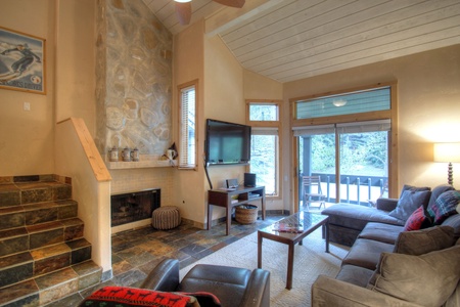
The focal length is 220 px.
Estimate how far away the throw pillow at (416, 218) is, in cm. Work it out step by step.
Edge pixels: (405, 222), (432, 222)
Real size ~ 28.1 cm
Size in pixels = 432 - 405 = 27 px
Distance from the camera = focal length * real size / size in pixels = 220 * 28.1 / 27 = 229.0 cm
